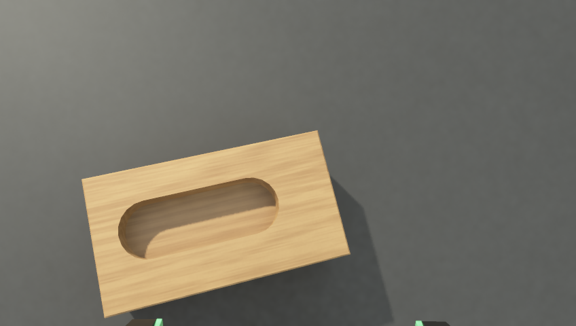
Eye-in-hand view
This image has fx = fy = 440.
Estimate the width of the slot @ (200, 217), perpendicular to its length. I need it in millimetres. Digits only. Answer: 20
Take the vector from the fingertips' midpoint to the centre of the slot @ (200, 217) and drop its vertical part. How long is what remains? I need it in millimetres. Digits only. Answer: 42
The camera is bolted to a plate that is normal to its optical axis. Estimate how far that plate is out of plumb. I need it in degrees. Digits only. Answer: 76
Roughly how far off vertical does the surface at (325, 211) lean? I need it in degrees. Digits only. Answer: 90
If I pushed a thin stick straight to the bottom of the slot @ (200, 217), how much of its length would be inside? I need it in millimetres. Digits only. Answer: 11
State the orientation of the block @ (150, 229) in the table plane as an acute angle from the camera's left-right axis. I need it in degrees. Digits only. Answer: 14
